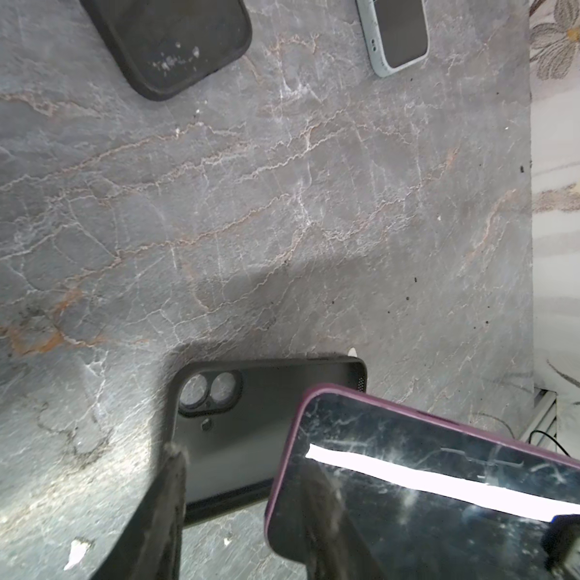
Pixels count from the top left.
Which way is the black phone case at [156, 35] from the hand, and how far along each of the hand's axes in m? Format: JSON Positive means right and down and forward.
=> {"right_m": -0.035, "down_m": -0.115, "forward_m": 0.108}
